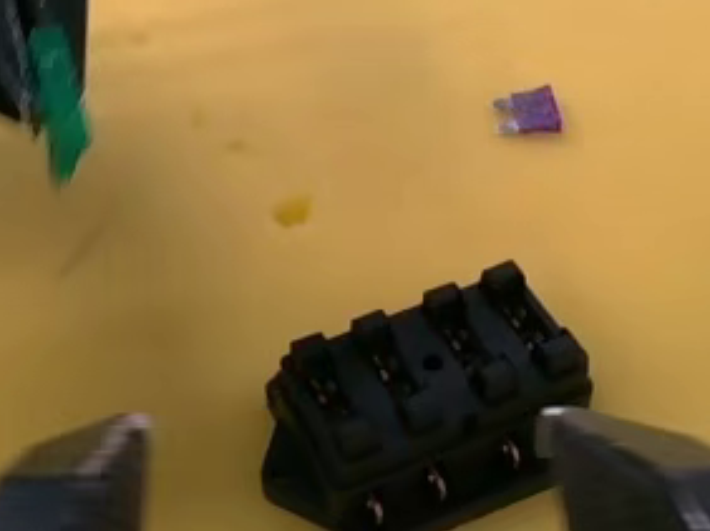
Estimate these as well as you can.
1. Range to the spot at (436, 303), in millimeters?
~220mm
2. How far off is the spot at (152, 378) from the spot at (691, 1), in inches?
~8.4in
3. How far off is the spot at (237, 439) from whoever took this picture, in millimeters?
~230mm
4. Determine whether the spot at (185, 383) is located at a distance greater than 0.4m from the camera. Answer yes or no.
no
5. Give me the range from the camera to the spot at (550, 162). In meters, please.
~0.286m
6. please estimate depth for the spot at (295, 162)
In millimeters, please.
~294mm
